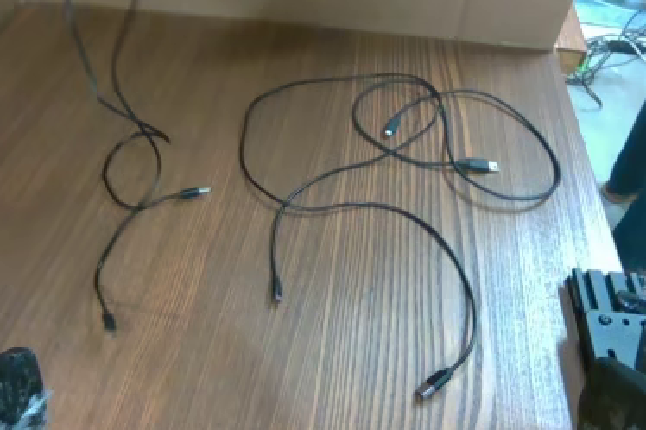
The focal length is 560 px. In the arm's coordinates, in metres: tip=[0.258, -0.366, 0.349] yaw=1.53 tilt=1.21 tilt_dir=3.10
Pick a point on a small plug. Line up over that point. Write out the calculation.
Small plug: pixel (443, 377)
Going straight down, the gripper lands: below the picture
Error right in the picture ~ 0.102 m
Error up in the picture ~ 0.159 m
Picture right, in the arm's axes = (cos(yaw), sin(yaw)) = (cos(1.53), sin(1.53)) = (0.041, 0.999)
Picture up, in the arm's axes = (-sin(yaw), cos(yaw)) = (-0.999, 0.041)
Move = error right * picture right + error up * picture up = 0.102 * (0.041, 0.999) + 0.159 * (-0.999, 0.041) = (-0.155, 0.108) m
Goal = tip + move = (0.258, -0.366) + (-0.155, 0.108) = (0.103, -0.258) m
Length of the move = sqrt((-0.155)**2 + 0.108**2) = 0.189 m
Already lined up (within 0.02 m)? 0.189 >= 0.02, so no
